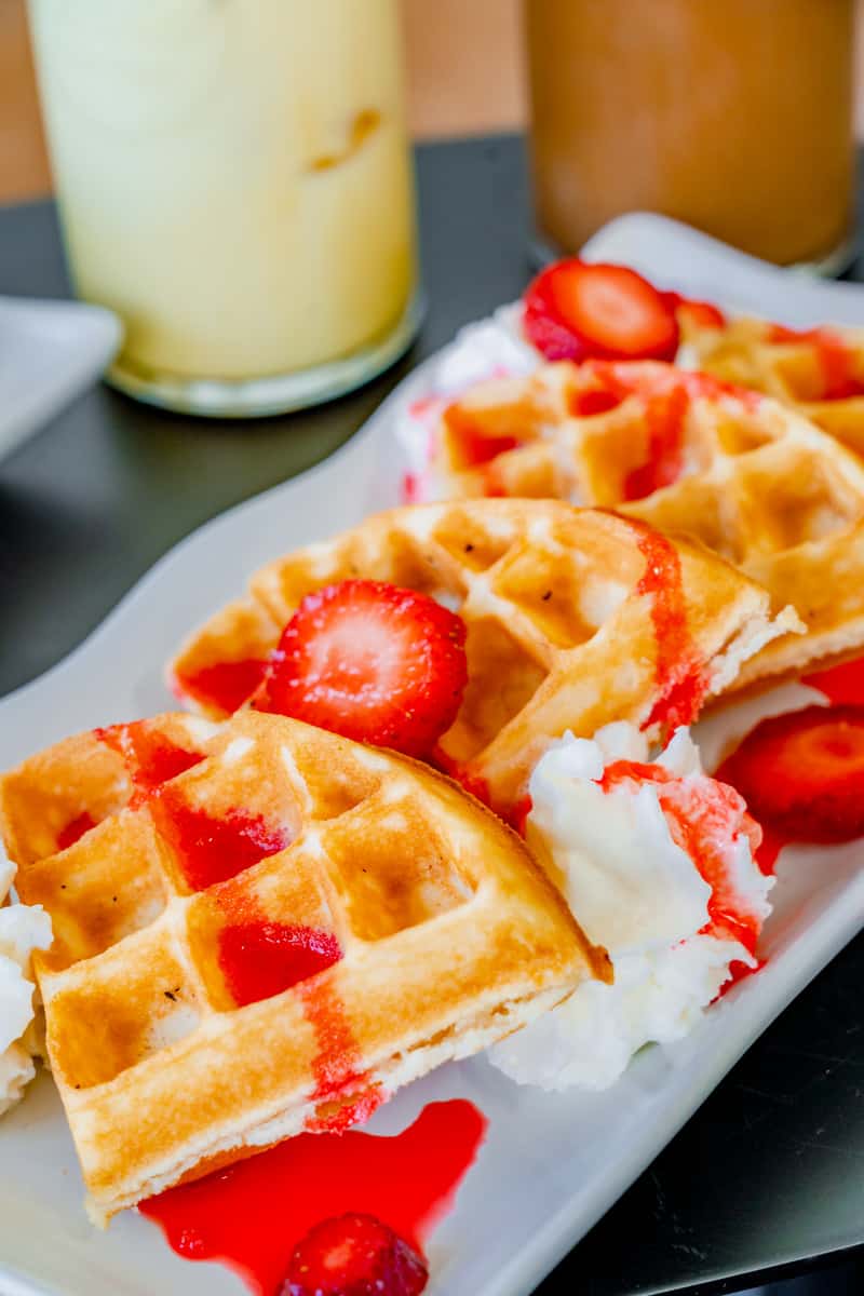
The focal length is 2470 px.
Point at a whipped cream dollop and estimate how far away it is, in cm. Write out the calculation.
Location: (637, 900)
Edge pixels: (606, 1087), (679, 728)
Size in pixels = √((679 − 606)² + (1087 − 728)²) = 366 px
True size ≈ 5.4 cm
Depth = focal length × true size ÷ size in pixels = 2470 × 5.4 ÷ 366 = 36.4 cm
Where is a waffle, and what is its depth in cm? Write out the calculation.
Location: (518, 623)
Edge pixels: (218, 613), (793, 623)
Size in pixels = √((793 − 218)² + (623 − 613)²) = 575 px
True size ≈ 9.4 cm
Depth = focal length × true size ÷ size in pixels = 2470 × 9.4 ÷ 575 = 40.4 cm
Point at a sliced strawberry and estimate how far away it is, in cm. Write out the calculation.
Location: (370, 666)
Edge pixels: (272, 659), (467, 674)
Size in pixels = √((467 − 272)² + (674 − 659)²) = 196 px
True size ≈ 3.0 cm
Depth = focal length × true size ÷ size in pixels = 2470 × 3.0 ÷ 196 = 37.8 cm
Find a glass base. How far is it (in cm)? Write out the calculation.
Location: (268, 387)
Edge pixels: (112, 387), (406, 350)
Size in pixels = √((406 − 112)² + (387 − 350)²) = 296 px
True size ≈ 6.6 cm
Depth = focal length × true size ÷ size in pixels = 2470 × 6.6 ÷ 296 = 55.1 cm
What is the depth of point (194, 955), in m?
0.354
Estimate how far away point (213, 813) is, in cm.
37.9
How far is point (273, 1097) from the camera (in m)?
0.340
